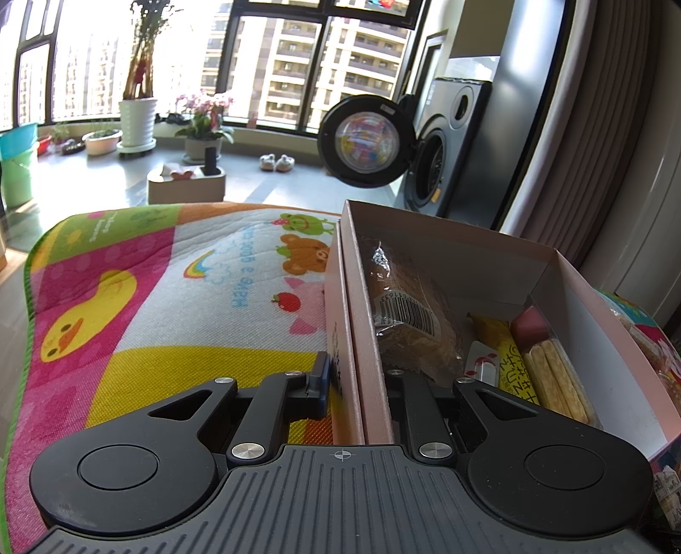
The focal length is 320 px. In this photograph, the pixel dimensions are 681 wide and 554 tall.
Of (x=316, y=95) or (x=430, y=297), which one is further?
(x=316, y=95)

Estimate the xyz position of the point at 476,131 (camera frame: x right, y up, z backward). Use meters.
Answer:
(0.486, 0.529, -0.969)

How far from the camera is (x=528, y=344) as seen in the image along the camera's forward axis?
18.6 centimetres

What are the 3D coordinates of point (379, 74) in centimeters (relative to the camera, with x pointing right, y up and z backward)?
(29.8, 157.5, -205.8)

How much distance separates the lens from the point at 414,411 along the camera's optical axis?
73mm

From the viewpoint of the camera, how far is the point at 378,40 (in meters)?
1.868

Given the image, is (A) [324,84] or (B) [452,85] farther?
(A) [324,84]

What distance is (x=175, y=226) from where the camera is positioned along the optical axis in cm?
30.9

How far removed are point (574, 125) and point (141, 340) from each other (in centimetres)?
88.4

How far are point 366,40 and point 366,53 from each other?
111 millimetres

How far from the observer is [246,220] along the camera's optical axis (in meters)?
0.309

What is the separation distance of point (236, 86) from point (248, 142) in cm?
49.3

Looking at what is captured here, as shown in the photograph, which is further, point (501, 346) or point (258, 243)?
point (258, 243)

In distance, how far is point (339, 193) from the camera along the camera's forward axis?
1918 millimetres

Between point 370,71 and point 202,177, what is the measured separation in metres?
1.875

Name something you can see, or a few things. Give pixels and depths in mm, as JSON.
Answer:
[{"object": "yellow printed packet", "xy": [511, 362], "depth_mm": 181}, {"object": "pale pink cardboard box", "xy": [362, 324], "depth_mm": 112}, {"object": "barcode", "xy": [404, 315], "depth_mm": 148}]

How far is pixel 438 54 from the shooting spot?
1560 mm

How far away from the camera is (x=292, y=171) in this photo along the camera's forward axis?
2.095m
